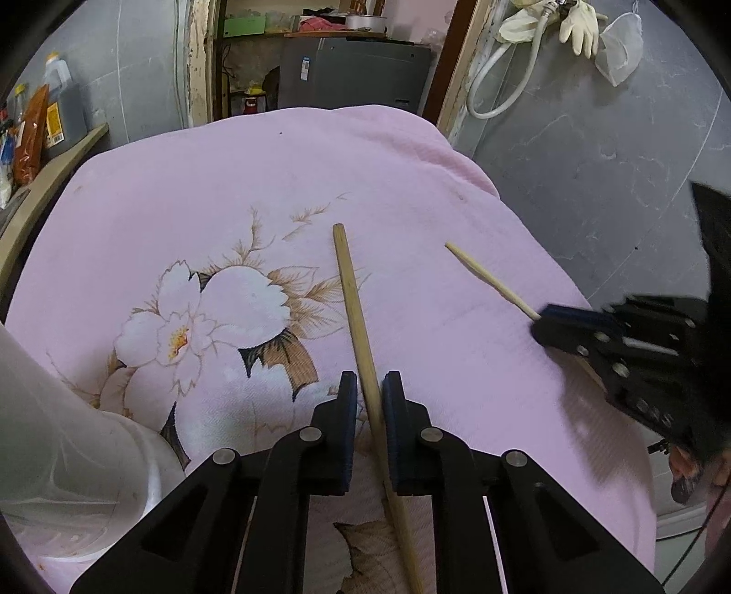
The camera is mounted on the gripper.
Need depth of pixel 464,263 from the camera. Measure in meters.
0.180
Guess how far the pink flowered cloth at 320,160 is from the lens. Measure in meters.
0.221
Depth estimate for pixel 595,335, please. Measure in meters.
0.116
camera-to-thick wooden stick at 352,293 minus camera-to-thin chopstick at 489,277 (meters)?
-0.026
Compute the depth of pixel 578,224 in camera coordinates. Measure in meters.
0.554
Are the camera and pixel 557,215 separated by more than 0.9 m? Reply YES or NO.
NO.
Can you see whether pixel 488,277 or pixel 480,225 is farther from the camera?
pixel 480,225
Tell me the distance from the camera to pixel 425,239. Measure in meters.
0.187
